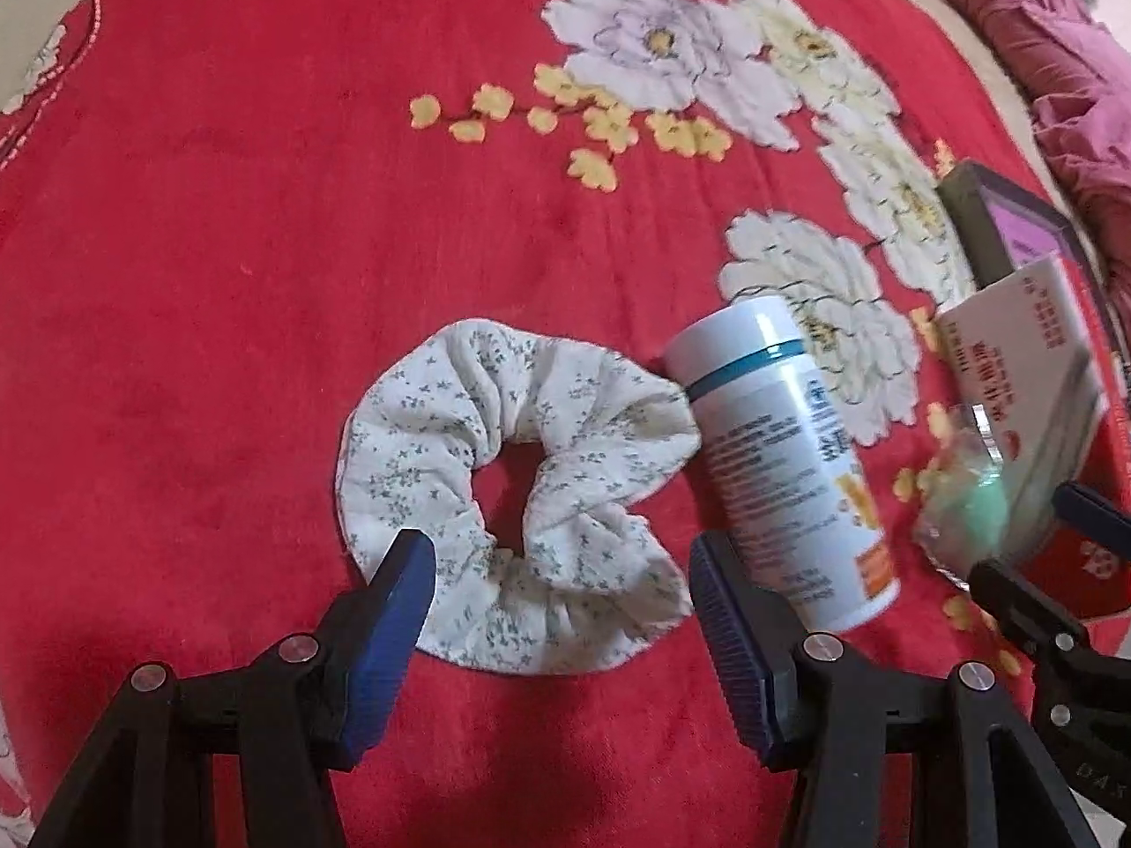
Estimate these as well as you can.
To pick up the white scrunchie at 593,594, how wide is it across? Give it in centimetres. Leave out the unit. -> 7.9
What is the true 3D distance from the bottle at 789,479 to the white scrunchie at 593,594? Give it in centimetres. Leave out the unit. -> 6.6
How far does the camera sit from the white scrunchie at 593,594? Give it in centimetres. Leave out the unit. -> 13.3
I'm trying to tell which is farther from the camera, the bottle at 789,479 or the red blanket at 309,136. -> red blanket
